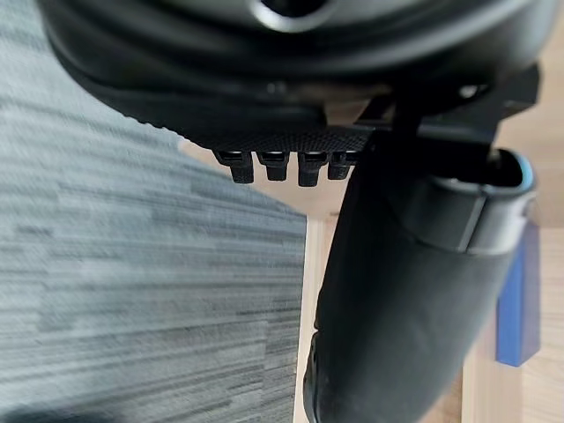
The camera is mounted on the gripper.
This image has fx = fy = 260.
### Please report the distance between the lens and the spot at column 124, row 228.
The spot at column 124, row 228 sits about 52.7 cm away.

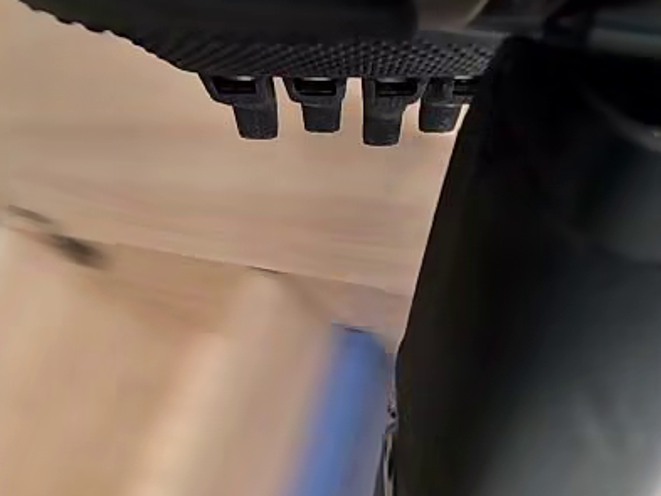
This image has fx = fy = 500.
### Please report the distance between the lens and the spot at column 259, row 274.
The spot at column 259, row 274 sits about 46.5 cm away.

